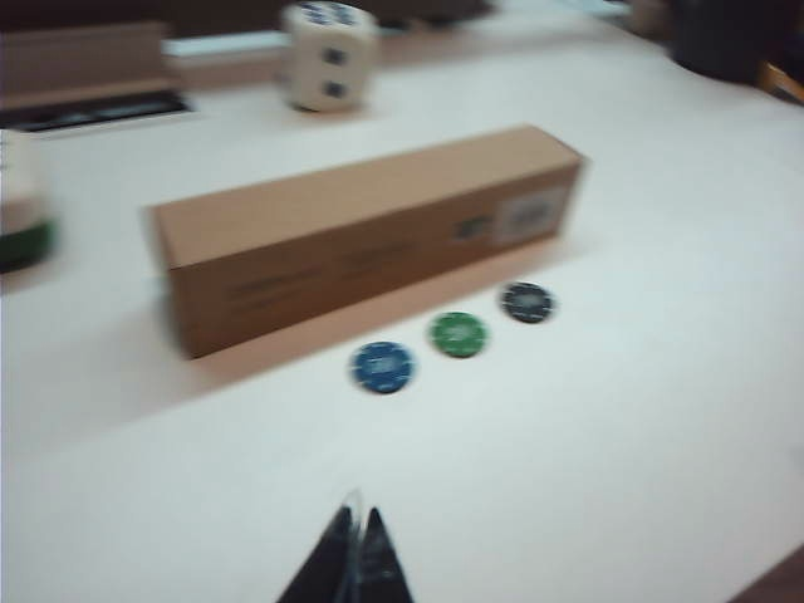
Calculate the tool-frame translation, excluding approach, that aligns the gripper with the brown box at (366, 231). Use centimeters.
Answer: The sideways and vertical offset from the gripper's axis to the brown box at (366, 231) is 2.2 cm left and 5.0 cm down.
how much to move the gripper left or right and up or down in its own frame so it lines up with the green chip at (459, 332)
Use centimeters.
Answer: It's 3.7 cm right and 11.6 cm down in the gripper's frame.
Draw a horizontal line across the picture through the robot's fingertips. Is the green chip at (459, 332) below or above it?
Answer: The green chip at (459, 332) appears above the robot's fingertips in the picture.
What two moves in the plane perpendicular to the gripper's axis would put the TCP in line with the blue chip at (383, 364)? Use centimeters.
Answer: In the gripper's frame, pointing the fingers straight at the blue chip at (383, 364) calls for a shift of 1.0 cm left and 11.9 cm down.
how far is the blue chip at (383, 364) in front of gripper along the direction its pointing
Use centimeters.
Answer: Estimated 21.6 cm.
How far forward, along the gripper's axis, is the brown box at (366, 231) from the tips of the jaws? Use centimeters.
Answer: 25.8 cm.
